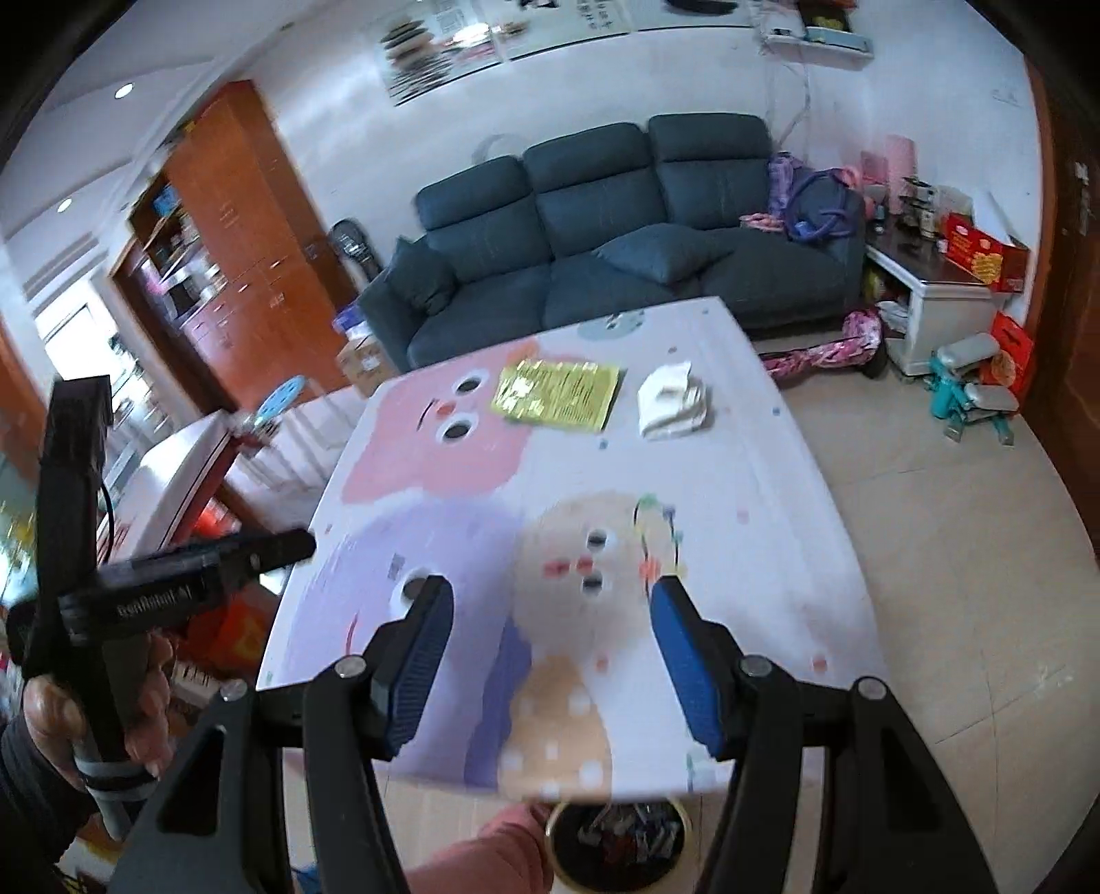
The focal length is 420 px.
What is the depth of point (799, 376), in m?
1.33
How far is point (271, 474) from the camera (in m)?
1.92
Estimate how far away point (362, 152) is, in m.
1.59
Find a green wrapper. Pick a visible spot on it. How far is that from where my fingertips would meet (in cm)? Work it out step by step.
Where the fingertips would meet: at (555, 590), depth: about 12.9 cm
Green wrapper: at (548, 393), depth: about 51.4 cm
Forward = object depth - fingertip depth = 51.4 - 12.9 = 38.5 cm
Right of the fingertips: about -0.6 cm
Down from the fingertips: about -13.7 cm
Total distance = sqrt(forward^2 + right^2 + down^2) = sqrt(38.5^2 + (-0.6)^2 + (-13.7)^2) = 40.9 cm
